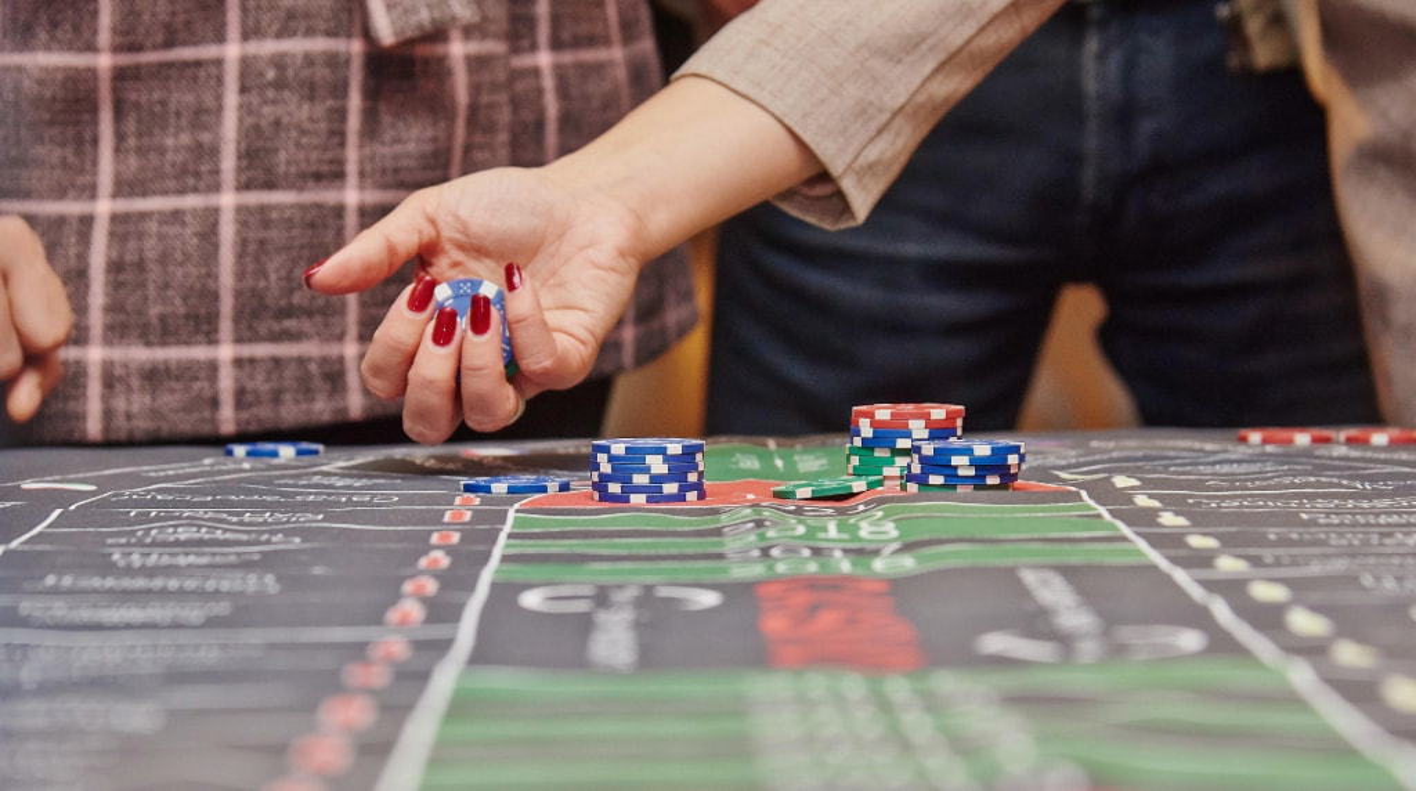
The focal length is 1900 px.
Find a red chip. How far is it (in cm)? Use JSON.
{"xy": [907, 411], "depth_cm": 69.9}
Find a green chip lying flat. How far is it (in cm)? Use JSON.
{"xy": [828, 487], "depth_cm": 63.7}
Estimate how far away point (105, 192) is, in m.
0.897
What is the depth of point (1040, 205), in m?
1.004
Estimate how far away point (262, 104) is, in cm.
89.2
